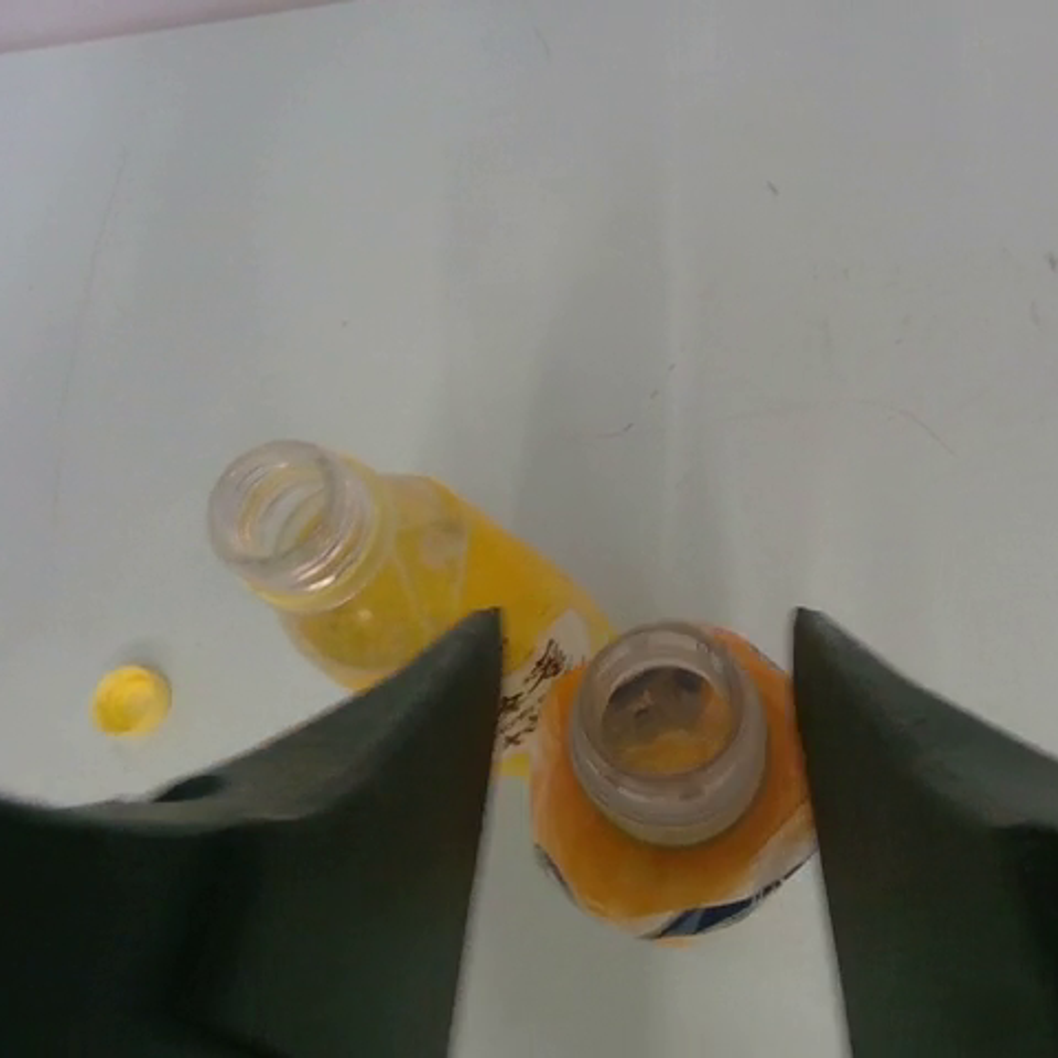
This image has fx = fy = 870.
Q1. Tapping the yellow cap at column 131, row 695 on its right side as the camera sees it: will that move the yellow cap at column 131, row 695 away from the bottle at column 366, row 560?
(A) yes
(B) no
A1. A

Q2. Which horizontal direction in the camera image points from the yellow cap at column 131, row 695 toward the bottle at column 366, row 560: right or left?
(A) left
(B) right
A2. B

